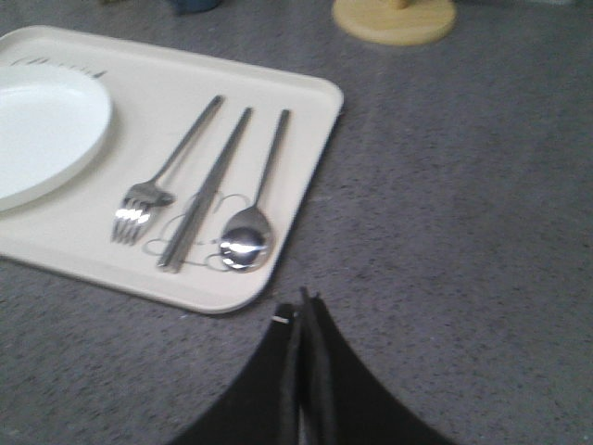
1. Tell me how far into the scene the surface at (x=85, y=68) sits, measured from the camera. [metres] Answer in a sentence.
It's about 0.474 meters away.
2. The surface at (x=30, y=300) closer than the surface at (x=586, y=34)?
yep
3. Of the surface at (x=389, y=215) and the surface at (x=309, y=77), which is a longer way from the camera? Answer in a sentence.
The surface at (x=309, y=77) is further away.
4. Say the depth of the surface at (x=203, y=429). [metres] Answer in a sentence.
It's roughly 0.065 meters from the lens.
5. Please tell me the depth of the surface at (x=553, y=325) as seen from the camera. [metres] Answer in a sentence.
I'd estimate 0.290 meters.
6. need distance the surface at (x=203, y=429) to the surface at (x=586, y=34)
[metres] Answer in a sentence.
I get 0.644 meters.
